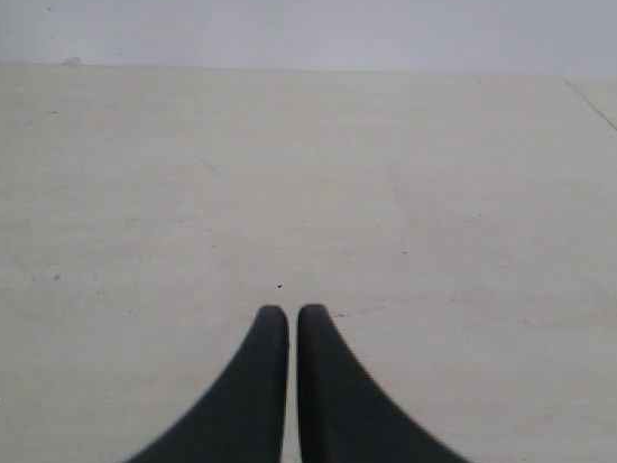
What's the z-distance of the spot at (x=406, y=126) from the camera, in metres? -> approx. 0.566 metres
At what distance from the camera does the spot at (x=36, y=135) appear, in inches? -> approx. 20.3 inches
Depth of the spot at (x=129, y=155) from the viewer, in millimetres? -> approx. 496 millimetres
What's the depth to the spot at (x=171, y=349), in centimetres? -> approx. 33.1 centimetres
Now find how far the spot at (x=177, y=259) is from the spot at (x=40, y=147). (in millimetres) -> approx. 209 millimetres
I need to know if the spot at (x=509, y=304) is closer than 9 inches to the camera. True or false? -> false
